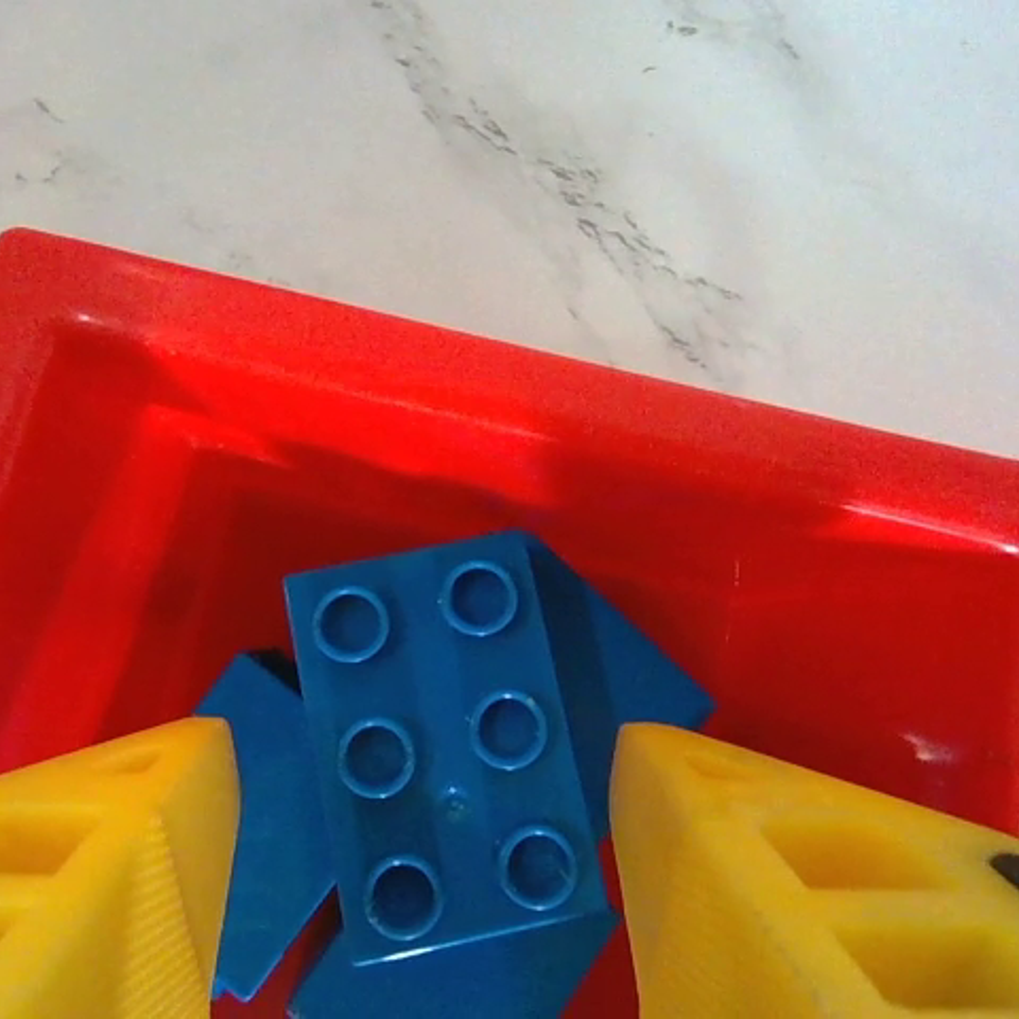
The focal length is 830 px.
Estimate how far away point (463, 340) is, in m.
0.085
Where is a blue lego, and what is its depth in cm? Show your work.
Location: (281, 865)
Edges: (255, 656), (274, 967)
Apparent size = √((274 - 255)² + (967 - 656)²) = 312 px
True size ≈ 4.4 cm
Distance from the camera = focal length · true size / apparent size = 830 · 4.4 / 312 = 11.7 cm
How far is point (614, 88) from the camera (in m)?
0.175
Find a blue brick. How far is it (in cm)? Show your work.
Location: (459, 828)
Edges: (402, 556), (479, 936)
Apparent size = √((479 - 402)² + (936 - 556)²) = 388 px
True size ≈ 4.6 cm
Distance from the camera = focal length · true size / apparent size = 830 · 4.6 / 388 = 9.8 cm
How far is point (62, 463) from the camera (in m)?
0.092
